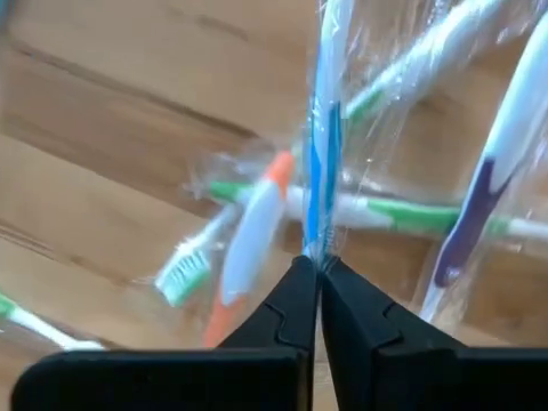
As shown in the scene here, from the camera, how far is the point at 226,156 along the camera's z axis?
152 millimetres

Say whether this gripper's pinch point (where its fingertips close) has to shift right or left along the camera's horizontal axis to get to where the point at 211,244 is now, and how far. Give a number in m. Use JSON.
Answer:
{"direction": "left", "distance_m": 0.042}

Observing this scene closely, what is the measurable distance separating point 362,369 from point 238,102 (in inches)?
4.29

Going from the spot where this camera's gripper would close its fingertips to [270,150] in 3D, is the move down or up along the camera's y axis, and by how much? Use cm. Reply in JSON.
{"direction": "up", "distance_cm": 4.1}

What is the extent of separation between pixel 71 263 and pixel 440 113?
0.175 m

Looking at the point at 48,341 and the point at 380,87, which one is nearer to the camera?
the point at 380,87

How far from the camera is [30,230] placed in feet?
0.568

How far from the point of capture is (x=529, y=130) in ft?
0.439

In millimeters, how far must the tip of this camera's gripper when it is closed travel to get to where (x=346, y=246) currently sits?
56

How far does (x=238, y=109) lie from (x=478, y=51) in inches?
3.55

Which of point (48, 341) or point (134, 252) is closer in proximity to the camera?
point (134, 252)

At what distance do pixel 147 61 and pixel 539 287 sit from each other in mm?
191

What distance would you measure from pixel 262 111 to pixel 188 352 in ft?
0.391

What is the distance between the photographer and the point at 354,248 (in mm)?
162

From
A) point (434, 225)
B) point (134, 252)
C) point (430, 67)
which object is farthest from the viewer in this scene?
point (134, 252)

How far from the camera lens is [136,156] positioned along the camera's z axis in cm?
15.5

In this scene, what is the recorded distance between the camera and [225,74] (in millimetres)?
140

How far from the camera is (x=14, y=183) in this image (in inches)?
6.49

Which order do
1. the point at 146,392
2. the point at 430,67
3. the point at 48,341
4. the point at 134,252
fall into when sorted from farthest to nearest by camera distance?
the point at 48,341, the point at 134,252, the point at 430,67, the point at 146,392

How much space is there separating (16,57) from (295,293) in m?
0.144

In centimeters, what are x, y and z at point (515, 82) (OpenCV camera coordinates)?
(8.6, -4.4, 12.8)

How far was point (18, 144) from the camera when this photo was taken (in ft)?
0.517

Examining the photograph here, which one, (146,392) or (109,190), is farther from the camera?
(109,190)

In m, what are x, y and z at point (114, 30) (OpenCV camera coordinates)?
(-0.059, -0.065, 0.138)

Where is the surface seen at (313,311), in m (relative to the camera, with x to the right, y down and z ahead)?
(0.008, 0.020, 0.071)

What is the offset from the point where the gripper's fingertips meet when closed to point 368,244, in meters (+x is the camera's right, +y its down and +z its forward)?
(0.027, -0.001, 0.052)

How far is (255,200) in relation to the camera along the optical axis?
15.6cm
